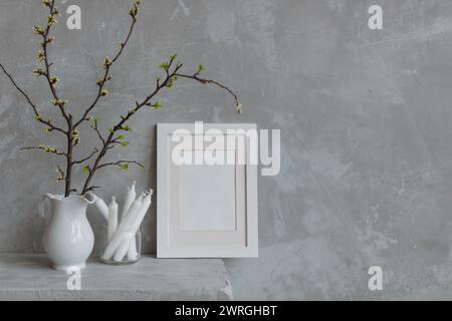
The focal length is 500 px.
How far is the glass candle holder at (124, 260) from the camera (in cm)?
127.8
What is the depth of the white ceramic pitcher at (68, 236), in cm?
121.3
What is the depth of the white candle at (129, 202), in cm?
133.6
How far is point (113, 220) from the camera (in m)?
1.312
